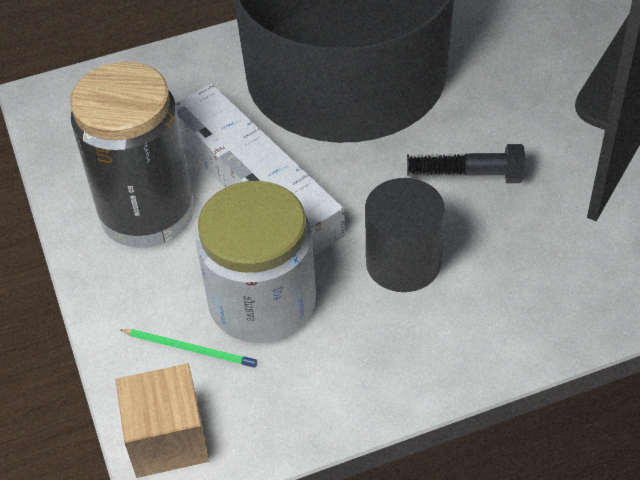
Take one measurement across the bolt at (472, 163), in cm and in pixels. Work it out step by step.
Physical size ≈ 10.2 cm
Endpoints: (407, 163), (525, 163)
Size in pixels = 525 − 407 = 118 px
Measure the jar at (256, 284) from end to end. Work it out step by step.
Physical size ≈ 12.8 cm
Endpoints: (249, 181), (261, 341)
Size in pixels = √((261 − 249)² + (341 − 181)²) = 160 px
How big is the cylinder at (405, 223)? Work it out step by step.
Physical size ≈ 9.3 cm
Endpoints: (405, 178), (405, 291)
Size in pixels = 291 − 178 = 113 px
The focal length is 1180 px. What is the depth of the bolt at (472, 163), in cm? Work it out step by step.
Distance from the camera = focal length × physical size / size in pixels = 1180 × 10.2 / 118 = 102.0 cm
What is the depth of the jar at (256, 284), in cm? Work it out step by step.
Distance from the camera = focal length × physical size / size in pixels = 1180 × 12.8 / 160 = 94.4 cm
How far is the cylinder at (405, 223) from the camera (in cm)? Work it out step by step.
Distance from the camera = focal length × physical size / size in pixels = 1180 × 9.3 / 113 = 97.1 cm
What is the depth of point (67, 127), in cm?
110.6
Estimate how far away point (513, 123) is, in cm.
108.6
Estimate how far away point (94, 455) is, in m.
1.719
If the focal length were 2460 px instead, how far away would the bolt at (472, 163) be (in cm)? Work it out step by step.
Distance from the camera = focal length × physical size / size in pixels = 2460 × 10.2 / 118 = 212.6 cm
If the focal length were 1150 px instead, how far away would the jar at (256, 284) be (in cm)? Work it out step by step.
Distance from the camera = focal length × physical size / size in pixels = 1150 × 12.8 / 160 = 92.0 cm
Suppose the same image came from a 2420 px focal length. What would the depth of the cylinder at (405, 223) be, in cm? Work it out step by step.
Distance from the camera = focal length × physical size / size in pixels = 2420 × 9.3 / 113 = 199.2 cm
